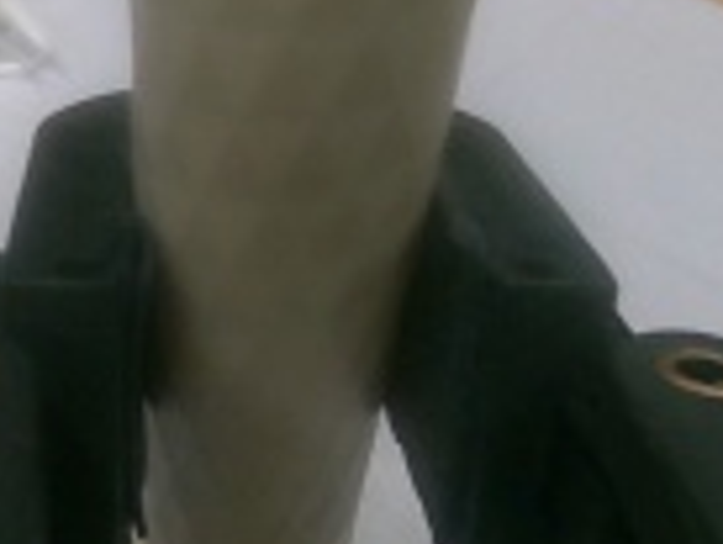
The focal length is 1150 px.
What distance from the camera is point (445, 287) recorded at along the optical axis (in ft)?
0.282

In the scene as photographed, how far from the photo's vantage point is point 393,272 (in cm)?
9.0

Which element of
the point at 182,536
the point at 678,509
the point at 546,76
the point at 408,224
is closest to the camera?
the point at 678,509

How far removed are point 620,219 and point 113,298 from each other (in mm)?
291

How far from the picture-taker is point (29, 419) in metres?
0.066

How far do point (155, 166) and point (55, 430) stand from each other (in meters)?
0.020

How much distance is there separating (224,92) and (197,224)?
0.040ft

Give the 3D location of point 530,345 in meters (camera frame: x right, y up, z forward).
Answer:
(0.011, -0.005, 0.081)

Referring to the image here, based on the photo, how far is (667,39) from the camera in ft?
1.404

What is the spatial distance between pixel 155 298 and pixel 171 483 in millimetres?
26

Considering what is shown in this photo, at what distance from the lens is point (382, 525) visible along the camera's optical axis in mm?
261

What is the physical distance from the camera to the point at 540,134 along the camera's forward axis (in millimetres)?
373

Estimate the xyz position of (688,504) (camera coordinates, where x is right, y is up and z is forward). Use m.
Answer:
(0.017, -0.012, 0.065)

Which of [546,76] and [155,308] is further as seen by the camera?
[546,76]

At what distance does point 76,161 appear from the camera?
0.091m

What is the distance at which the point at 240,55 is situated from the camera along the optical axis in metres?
0.072

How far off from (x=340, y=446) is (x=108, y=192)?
0.032 m

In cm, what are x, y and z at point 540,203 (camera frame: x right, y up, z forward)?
(1.3, 0.5, 9.0)

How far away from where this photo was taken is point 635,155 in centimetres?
37.5

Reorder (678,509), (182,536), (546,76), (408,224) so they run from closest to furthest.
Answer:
1. (678,509)
2. (408,224)
3. (182,536)
4. (546,76)

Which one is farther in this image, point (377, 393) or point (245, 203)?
point (377, 393)

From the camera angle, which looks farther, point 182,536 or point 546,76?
point 546,76

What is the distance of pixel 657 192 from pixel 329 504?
27.1 cm
